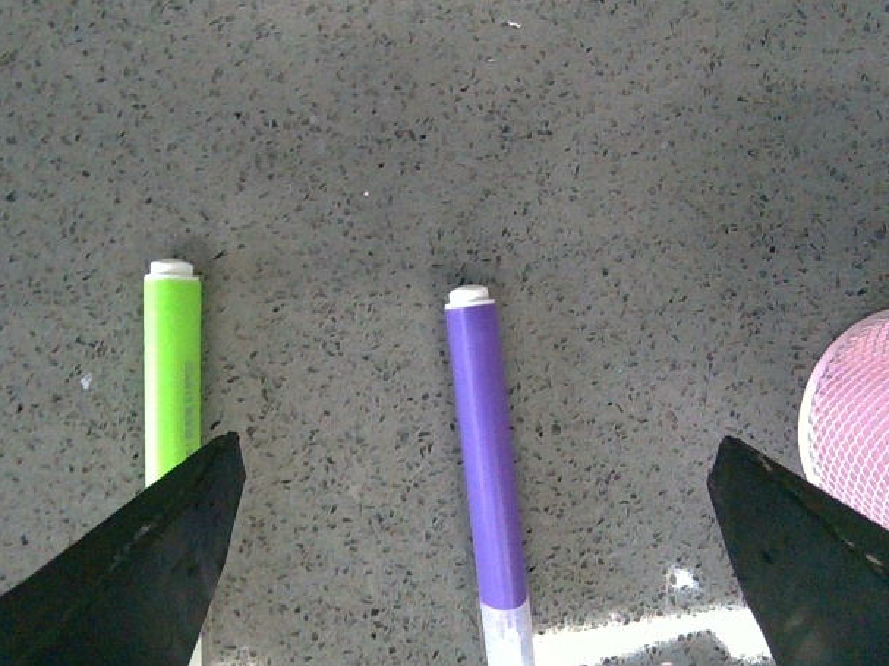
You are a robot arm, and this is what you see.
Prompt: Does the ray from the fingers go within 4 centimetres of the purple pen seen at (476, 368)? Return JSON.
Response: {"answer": true}

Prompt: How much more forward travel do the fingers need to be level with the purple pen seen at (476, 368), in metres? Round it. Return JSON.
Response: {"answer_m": 0.07}

